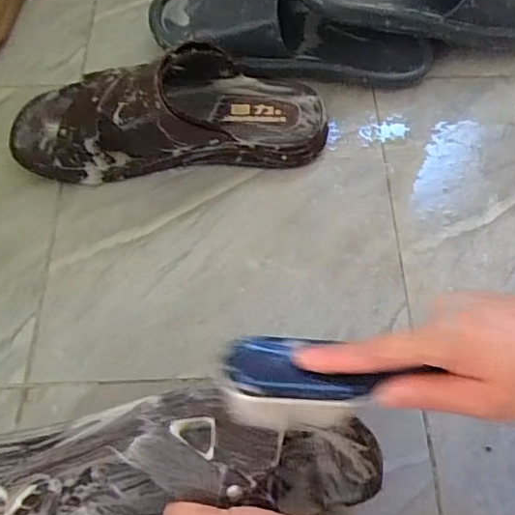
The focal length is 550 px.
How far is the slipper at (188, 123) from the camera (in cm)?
49.3
